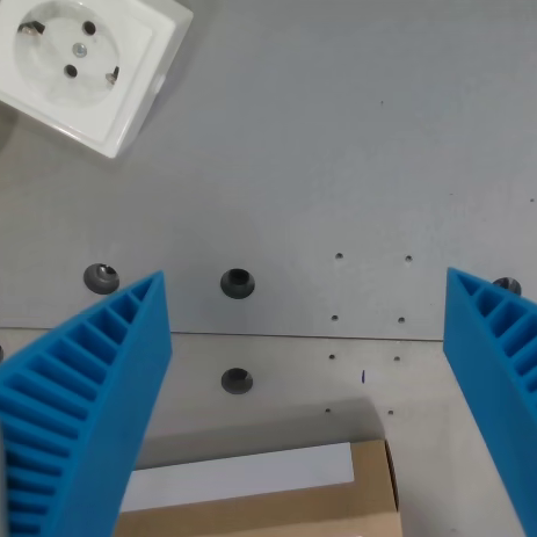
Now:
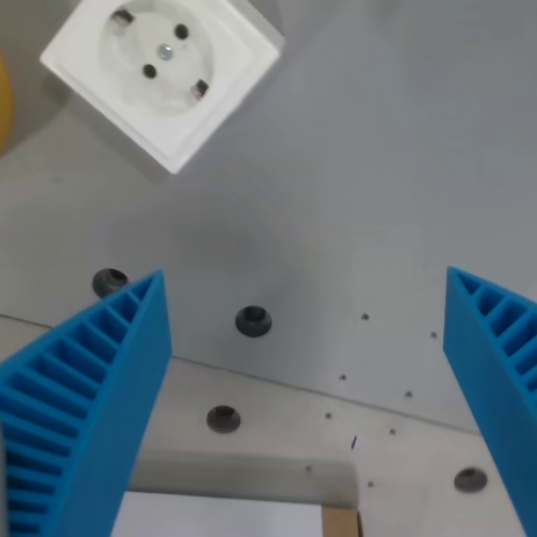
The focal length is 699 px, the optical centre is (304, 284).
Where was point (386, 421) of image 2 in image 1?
[389, 350]
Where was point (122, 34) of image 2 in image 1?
[37, 43]
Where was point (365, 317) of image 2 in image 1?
[340, 255]
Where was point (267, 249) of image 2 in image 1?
[231, 213]
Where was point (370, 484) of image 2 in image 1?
[390, 412]
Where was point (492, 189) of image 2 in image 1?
[424, 105]
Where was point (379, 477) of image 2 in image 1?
[397, 404]
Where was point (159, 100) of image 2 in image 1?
[85, 94]
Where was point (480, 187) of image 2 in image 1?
[412, 106]
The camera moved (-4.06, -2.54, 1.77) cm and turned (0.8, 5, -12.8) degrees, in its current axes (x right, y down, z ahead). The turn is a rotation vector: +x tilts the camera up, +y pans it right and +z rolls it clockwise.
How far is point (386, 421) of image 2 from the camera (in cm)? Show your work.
Match in image 1: (389, 350)
Lens distortion: small
Without the rotation = (389, 350) rotated by (-0.8, -5, 12.8) degrees = (310, 370)
Parallax in x = 310 - 386 = -76 px
Pixels from centre = 310 - 304 = 6 px
Depth = (focal length × move right - pixels from centre × move ahead) / parallax = (699 × (-4.06) - 6 × 1.77) / (-76) = (-2837.94 - 10.62) / (-76) = -2848.56 / (-76) = 37.5 cm
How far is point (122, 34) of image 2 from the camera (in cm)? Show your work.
Match in image 1: (37, 43)
Lens distortion: small
Without the rotation = (37, 43) rotated by (-0.8, -5, 12.8) degrees = (29, -16)
Parallax in x = 29 - 122 = -93 px
Pixels from centre = 29 - 304 = -275 px
Depth = (focal length × move right - pixels from centre × move ahead) / parallax = (699 × (-4.06) - (-275) × 1.77) / (-93) = (-2837.94 - (-486.75)) / (-93) = -2351.19 / (-93) = 25.3 cm
